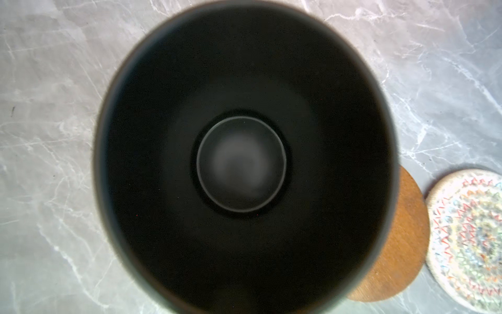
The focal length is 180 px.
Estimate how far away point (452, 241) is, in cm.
14.4
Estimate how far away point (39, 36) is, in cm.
16.2
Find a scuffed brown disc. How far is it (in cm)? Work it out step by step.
Pixel: (396, 268)
Endpoints: (377, 300), (421, 193)
Apparent size = √((421 - 377)² + (300 - 193)²) = 116 px
Real size ≈ 8.6 cm
Distance = focal length × real size / apparent size = 180 × 8.6 / 116 = 13.3 cm
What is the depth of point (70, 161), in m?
0.15
